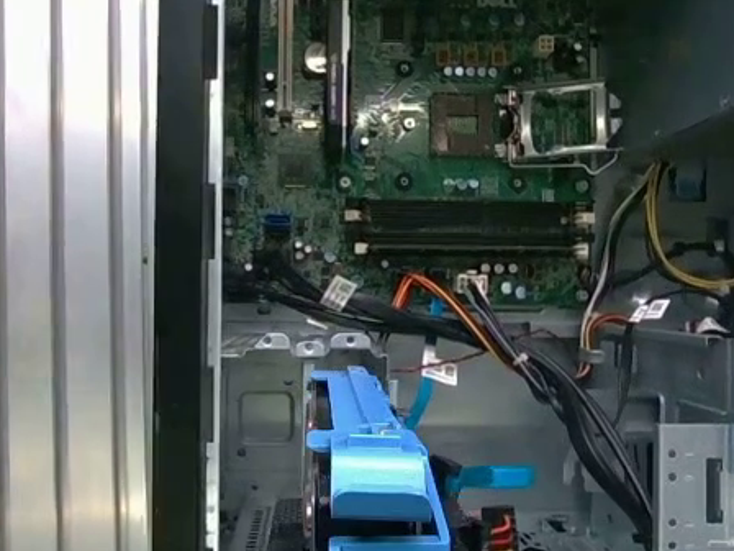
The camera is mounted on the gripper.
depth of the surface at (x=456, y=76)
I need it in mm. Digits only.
432

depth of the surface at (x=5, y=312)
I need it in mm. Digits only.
422

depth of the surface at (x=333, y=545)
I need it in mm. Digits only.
110

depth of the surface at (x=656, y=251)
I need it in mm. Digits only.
413

